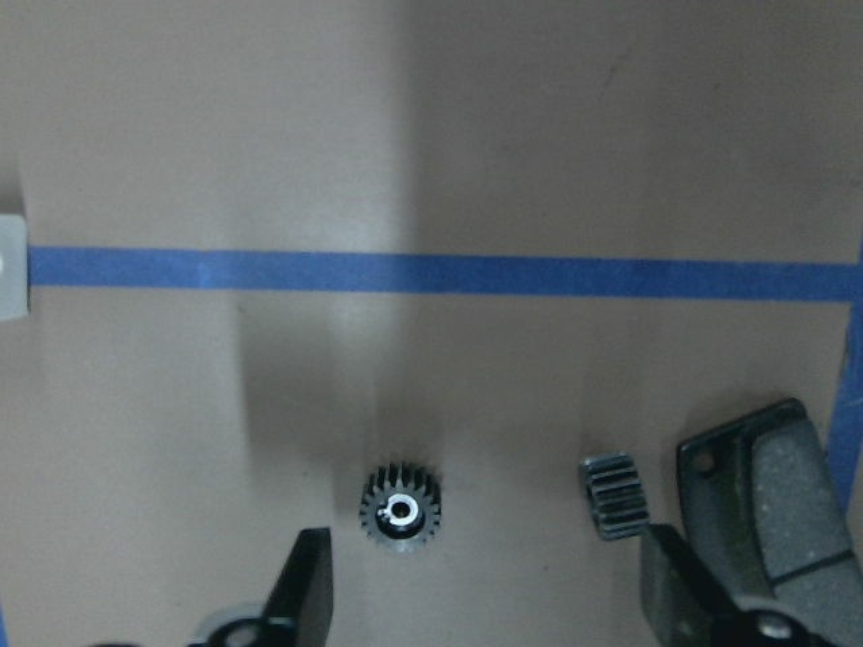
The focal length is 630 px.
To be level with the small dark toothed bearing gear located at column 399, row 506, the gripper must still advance 0.3 inches.
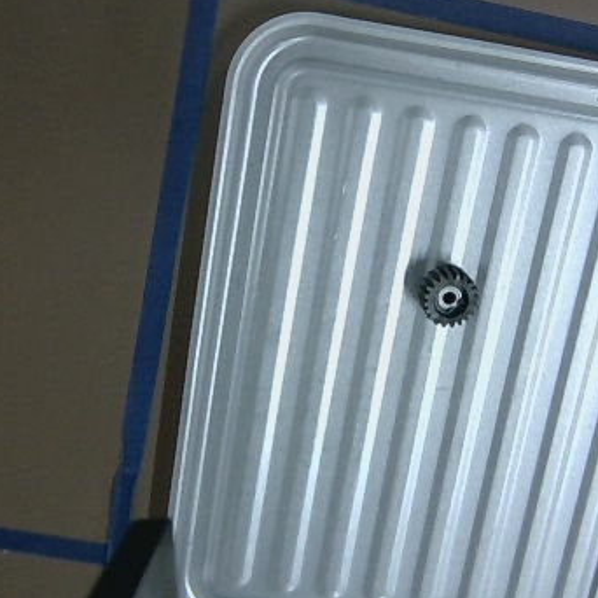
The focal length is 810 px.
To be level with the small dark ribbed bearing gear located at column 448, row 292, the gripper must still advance 6.0 inches.
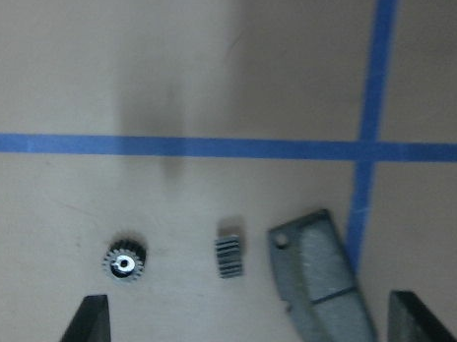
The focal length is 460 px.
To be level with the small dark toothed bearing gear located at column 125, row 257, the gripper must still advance 4.6 inches.
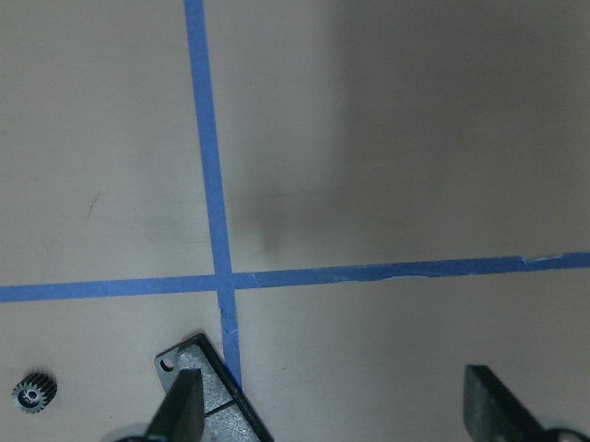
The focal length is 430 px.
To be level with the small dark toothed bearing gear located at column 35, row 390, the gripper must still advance 3.5 inches.
